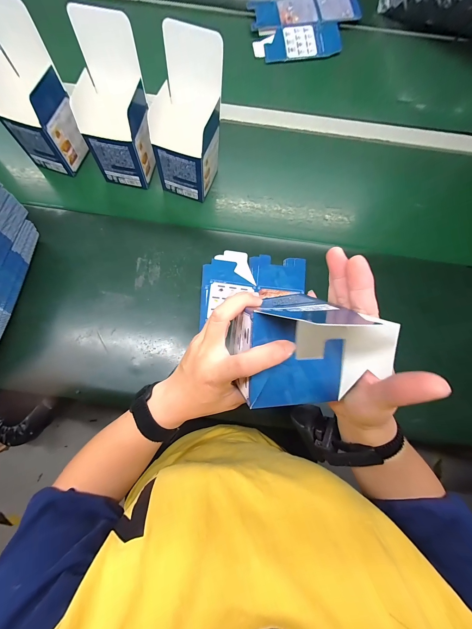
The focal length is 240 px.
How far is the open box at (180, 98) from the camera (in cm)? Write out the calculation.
Endpoints: (188, 23), (178, 194)
True size ≈ 26.2 cm
Apparent size = √((188 - 178)² + (194 - 23)²) = 171 px
Distance from the camera = focal length · true size / apparent size = 240 · 26.2 / 171 = 36.8 cm
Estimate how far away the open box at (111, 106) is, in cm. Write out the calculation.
Endpoints: (94, 6), (118, 184)
True size ≈ 27.6 cm
Apparent size = √((118 - 94)² + (184 - 6)²) = 180 px
Distance from the camera = focal length · true size / apparent size = 240 · 27.6 / 180 = 36.8 cm
